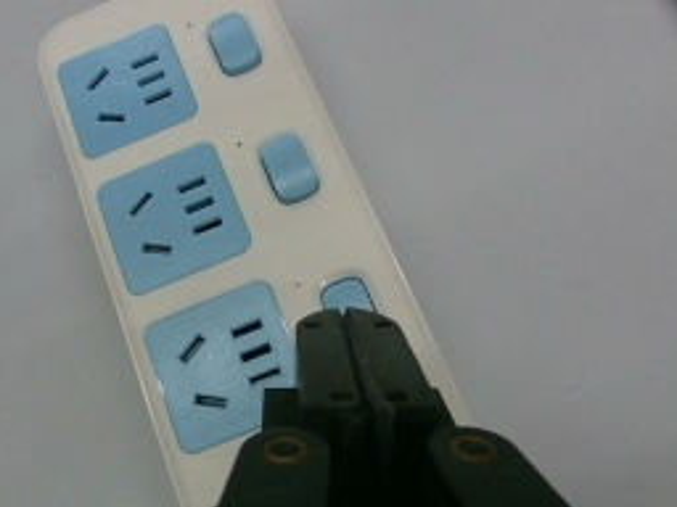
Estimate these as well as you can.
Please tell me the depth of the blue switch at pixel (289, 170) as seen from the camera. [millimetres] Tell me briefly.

Its depth is about 149 mm.

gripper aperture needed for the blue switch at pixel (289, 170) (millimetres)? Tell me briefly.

The blue switch at pixel (289, 170): about 12 mm.

